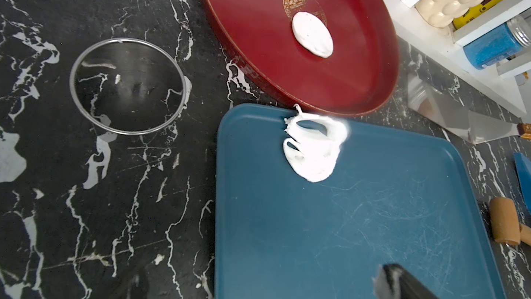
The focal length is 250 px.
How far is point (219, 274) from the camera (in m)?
0.187
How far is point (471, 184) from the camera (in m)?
0.394
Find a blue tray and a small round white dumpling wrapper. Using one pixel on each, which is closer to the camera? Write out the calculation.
Blue tray: pixel (306, 238), depth ~ 22.8 cm
Small round white dumpling wrapper: pixel (311, 32), depth ~ 32.1 cm
Compare the depths: 22.8 < 32.1
Closer to the camera: blue tray
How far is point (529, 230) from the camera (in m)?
0.378
